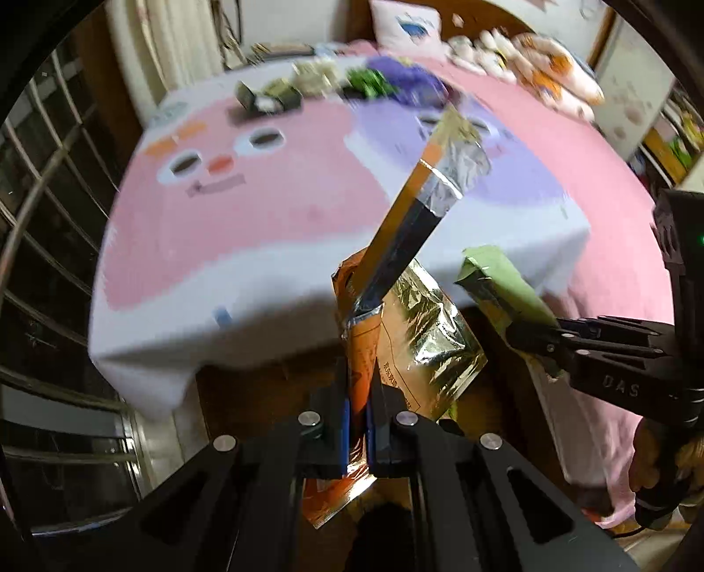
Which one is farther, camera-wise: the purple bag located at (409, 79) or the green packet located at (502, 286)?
The farther one is the purple bag.
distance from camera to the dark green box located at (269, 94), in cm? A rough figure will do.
Somewhere near 29 cm.
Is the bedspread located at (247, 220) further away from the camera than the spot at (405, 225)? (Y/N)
Y
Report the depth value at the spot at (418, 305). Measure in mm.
Maybe 157 mm.
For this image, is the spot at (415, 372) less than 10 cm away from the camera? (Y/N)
N
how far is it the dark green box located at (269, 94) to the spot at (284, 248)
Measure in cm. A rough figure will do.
Straight line: 26 cm.
